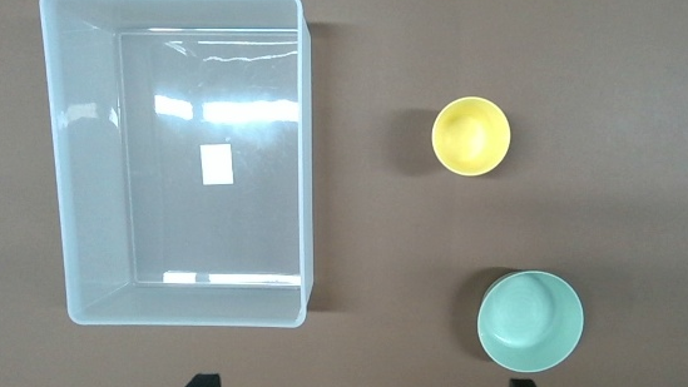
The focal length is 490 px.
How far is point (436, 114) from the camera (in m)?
0.555
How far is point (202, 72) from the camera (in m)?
0.548
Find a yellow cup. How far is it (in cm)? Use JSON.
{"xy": [470, 137], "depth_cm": 55.4}
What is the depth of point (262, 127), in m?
0.557
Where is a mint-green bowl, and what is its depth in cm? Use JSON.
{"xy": [530, 319], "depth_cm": 59.1}
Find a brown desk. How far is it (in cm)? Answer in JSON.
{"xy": [668, 43], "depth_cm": 54.3}
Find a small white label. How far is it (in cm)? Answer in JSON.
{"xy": [217, 165], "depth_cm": 56.4}
